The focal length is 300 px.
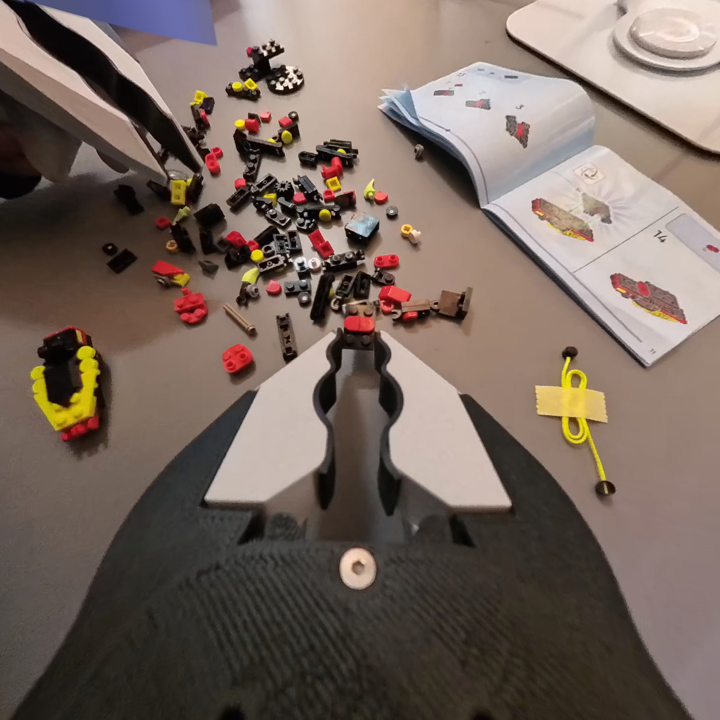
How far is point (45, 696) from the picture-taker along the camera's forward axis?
0.041 metres

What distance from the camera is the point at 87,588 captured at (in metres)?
0.136

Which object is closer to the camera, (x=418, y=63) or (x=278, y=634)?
(x=278, y=634)

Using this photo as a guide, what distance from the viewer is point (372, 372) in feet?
0.549

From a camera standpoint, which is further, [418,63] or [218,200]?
[418,63]

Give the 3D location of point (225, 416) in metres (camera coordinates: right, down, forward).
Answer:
(-0.038, 0.016, 0.085)

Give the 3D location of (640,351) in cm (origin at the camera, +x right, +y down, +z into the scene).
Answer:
(15.0, -0.5, 16.2)

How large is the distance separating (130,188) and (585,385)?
316 mm

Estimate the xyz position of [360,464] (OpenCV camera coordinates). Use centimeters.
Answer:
(0.0, 5.2, 15.1)

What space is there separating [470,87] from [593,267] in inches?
6.62

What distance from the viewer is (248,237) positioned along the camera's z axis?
0.203 metres

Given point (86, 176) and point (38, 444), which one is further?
point (86, 176)

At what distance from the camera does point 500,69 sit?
0.243 m

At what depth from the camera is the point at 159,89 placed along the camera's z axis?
0.261m

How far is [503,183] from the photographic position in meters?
0.203

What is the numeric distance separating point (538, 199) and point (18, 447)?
1.105 feet

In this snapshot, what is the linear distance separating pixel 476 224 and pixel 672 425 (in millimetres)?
154

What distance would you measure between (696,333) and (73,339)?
34.4cm

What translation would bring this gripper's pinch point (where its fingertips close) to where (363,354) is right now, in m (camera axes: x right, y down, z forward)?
(0.002, 0.012, 0.018)

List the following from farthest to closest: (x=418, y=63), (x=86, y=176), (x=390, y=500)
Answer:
(x=418, y=63)
(x=86, y=176)
(x=390, y=500)

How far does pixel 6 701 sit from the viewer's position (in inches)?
4.87

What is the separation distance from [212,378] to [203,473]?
111mm

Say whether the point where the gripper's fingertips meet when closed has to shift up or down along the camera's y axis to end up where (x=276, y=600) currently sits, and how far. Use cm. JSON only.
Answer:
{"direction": "down", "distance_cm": 5.1}

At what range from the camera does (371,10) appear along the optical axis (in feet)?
0.958

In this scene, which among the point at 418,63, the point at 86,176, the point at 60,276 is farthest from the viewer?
the point at 418,63

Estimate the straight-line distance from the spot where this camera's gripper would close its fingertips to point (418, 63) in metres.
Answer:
0.271

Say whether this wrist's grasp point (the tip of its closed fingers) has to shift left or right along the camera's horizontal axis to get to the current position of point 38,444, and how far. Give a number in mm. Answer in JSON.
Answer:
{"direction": "left", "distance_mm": 170}
